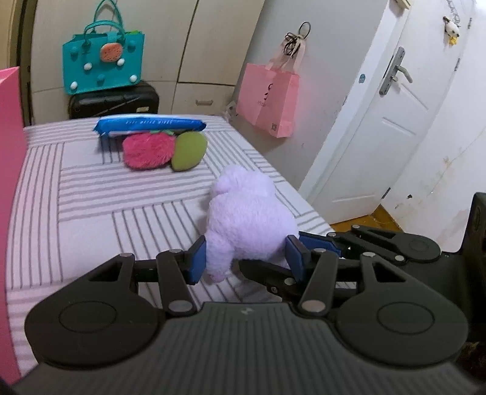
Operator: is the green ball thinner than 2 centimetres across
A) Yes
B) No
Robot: B
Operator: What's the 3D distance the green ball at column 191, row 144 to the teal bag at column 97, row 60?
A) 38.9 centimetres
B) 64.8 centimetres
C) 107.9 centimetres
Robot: B
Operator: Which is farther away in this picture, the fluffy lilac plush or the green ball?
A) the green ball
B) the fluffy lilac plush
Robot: A
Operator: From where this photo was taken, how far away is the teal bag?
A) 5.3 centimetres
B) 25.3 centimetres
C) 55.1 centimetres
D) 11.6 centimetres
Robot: C
